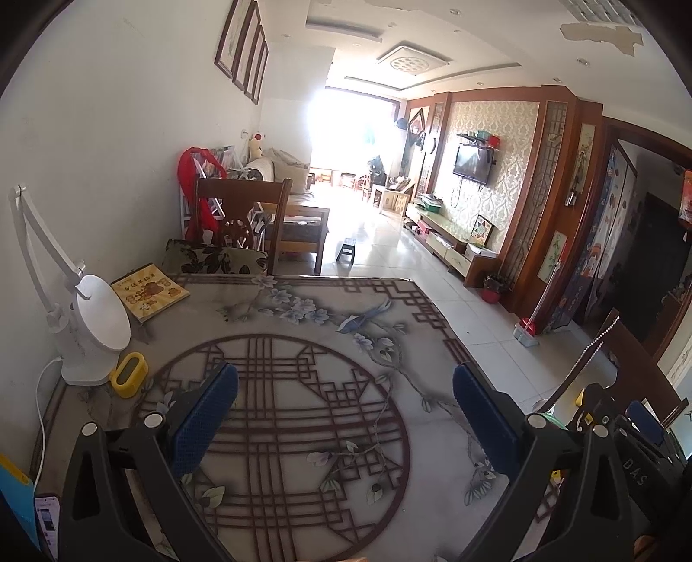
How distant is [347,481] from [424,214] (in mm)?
3683

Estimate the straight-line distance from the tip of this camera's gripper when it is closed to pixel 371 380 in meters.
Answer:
0.35

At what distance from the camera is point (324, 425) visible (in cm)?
36.6

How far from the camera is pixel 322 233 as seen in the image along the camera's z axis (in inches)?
87.07

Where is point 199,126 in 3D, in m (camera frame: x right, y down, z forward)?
(-0.740, -0.833, 0.997)

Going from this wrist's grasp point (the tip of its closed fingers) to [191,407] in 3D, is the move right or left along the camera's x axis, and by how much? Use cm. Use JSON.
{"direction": "left", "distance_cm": 5.2}

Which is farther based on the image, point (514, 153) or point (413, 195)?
point (413, 195)

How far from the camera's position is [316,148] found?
181.13 inches

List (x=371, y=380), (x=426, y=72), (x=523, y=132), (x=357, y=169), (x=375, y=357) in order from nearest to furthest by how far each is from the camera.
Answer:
1. (x=371, y=380)
2. (x=375, y=357)
3. (x=523, y=132)
4. (x=426, y=72)
5. (x=357, y=169)

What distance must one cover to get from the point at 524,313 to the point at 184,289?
2.70 metres

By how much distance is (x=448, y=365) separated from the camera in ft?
1.71

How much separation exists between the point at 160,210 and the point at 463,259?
2731 millimetres

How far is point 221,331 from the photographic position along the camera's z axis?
0.49 meters

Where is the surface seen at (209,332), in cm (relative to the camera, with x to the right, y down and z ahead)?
(-27.5, 8.3, 48.3)

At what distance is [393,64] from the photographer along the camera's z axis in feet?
8.40

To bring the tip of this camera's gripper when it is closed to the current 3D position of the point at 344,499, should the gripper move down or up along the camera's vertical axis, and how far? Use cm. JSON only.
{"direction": "down", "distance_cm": 23.5}

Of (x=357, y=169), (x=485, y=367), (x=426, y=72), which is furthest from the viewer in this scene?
(x=357, y=169)

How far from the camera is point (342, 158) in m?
4.83

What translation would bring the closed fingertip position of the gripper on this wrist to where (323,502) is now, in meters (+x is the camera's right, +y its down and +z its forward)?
(-0.028, 0.234, 0.129)

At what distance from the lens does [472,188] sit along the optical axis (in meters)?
2.98

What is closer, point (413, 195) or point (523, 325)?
point (523, 325)

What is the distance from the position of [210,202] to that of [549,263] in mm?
2621

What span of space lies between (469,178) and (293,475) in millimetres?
3527

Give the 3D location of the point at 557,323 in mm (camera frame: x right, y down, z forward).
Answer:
(2187, 329, 2098)

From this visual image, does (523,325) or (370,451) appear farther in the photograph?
(523,325)

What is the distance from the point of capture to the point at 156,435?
55 mm

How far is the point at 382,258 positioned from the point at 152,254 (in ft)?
7.89
